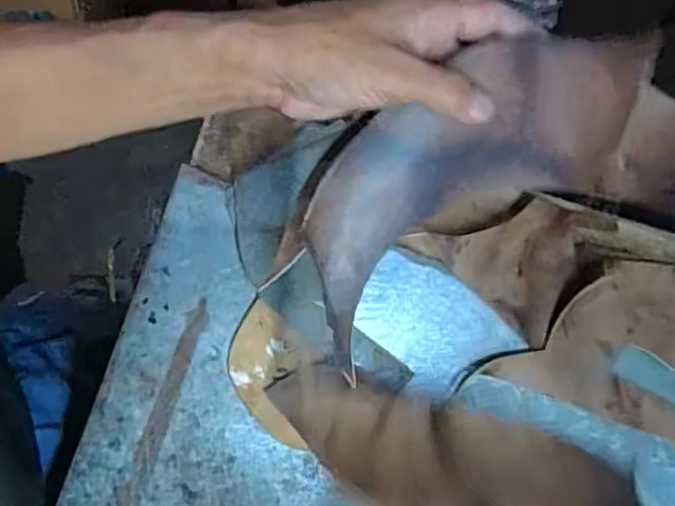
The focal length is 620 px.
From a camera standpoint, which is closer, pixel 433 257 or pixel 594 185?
pixel 594 185

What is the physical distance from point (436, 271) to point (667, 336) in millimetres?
204

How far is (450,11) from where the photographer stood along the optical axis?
1.000 ft

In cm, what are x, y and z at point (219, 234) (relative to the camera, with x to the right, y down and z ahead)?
(-9.8, -1.5, 51.2)

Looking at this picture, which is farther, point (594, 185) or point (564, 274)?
point (564, 274)

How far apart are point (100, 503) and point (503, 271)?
14.71 inches

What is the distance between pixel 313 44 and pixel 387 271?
0.26 metres

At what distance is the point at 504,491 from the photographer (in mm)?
391

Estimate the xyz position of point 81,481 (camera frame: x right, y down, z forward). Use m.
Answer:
(-0.197, 0.176, 0.469)

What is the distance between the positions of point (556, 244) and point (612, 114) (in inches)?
9.63

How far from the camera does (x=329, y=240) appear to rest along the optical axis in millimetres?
349

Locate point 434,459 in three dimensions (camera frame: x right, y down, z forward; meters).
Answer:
(0.062, 0.132, 0.399)

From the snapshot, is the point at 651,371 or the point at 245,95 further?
the point at 651,371

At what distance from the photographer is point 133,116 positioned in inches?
13.34

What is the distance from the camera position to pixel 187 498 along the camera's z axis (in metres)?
0.48

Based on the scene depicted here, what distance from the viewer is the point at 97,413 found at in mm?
480

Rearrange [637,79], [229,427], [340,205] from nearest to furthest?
[637,79] → [340,205] → [229,427]

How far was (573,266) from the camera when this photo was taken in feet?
1.76

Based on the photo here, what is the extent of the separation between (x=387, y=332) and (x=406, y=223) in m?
0.19

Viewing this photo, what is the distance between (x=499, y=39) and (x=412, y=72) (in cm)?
6.1

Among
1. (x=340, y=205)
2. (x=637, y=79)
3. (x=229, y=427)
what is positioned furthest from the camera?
(x=229, y=427)

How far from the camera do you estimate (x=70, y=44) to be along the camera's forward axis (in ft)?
1.01

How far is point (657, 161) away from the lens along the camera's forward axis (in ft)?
0.99
